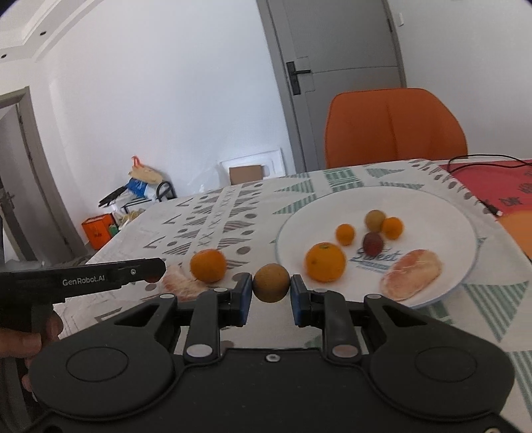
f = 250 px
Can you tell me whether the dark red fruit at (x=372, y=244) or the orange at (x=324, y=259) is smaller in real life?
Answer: The dark red fruit
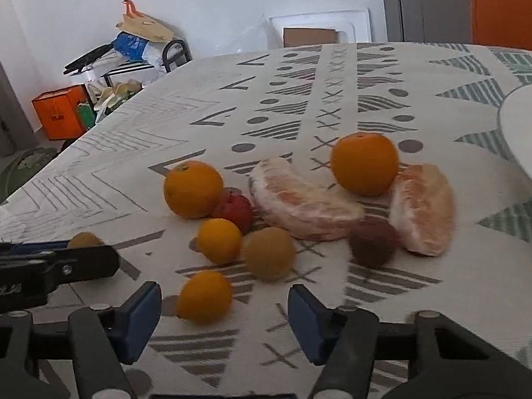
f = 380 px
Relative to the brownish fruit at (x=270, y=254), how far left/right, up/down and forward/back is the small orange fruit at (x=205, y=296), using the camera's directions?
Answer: Left 1.2 inches; down 0.7 inches; back 0.4 inches
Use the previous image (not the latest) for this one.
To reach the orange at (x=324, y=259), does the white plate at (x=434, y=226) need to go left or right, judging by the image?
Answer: Left
